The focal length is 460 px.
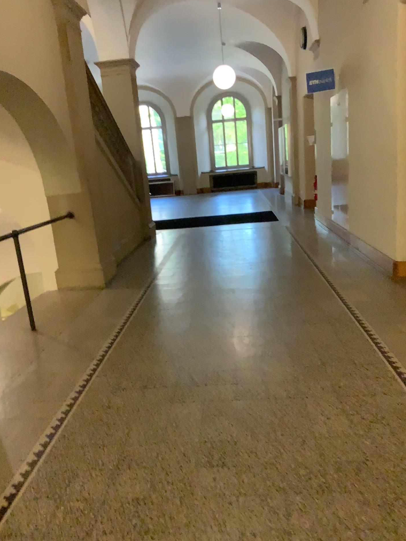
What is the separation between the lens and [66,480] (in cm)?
221

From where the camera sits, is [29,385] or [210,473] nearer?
[210,473]

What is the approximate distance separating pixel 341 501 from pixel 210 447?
699 mm

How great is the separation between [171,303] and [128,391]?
1794 mm

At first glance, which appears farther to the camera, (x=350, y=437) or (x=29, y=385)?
(x=29, y=385)

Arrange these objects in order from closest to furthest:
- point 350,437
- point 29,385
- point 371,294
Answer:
point 350,437 < point 29,385 < point 371,294

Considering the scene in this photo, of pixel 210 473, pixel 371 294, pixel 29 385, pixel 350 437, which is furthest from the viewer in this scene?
pixel 371 294

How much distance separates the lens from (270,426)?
8.22ft

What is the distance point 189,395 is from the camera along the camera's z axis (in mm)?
2900

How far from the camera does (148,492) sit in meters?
2.09

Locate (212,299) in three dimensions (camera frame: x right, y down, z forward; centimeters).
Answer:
(10, 30, 475)

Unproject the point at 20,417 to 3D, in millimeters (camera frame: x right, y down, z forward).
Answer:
(-1107, 894, 2806)

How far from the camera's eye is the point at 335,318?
393 centimetres

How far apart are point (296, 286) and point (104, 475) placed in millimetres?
3134

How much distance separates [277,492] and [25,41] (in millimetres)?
4195

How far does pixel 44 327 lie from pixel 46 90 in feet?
7.88

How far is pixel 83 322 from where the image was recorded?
4.42 metres

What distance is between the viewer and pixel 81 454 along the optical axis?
2.40 metres

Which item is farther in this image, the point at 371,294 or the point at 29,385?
the point at 371,294

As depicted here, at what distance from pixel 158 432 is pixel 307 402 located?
88 centimetres

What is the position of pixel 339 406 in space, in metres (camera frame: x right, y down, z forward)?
(0.78, 0.77, 2.62)

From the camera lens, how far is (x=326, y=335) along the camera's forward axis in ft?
11.8

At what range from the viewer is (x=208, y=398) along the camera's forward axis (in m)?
2.86
